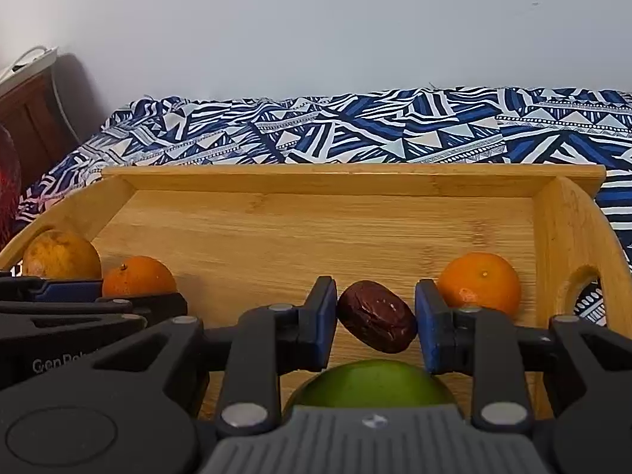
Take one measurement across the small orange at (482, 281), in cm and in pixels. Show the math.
Actual span ≈ 3.4 cm
Edge pixels: (440, 275), (520, 288)
Apparent span = √((520 − 440)² + (288 − 275)²) = 81 px
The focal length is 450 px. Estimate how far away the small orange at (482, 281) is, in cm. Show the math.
Depth = focal length × actual span / apparent span = 450 × 3.4 / 81 = 18.9 cm
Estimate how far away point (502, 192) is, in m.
0.25
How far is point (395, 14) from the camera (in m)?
0.47
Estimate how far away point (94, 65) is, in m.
0.60
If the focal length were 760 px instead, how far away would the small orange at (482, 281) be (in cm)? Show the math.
Depth = focal length × actual span / apparent span = 760 × 3.4 / 81 = 31.9 cm
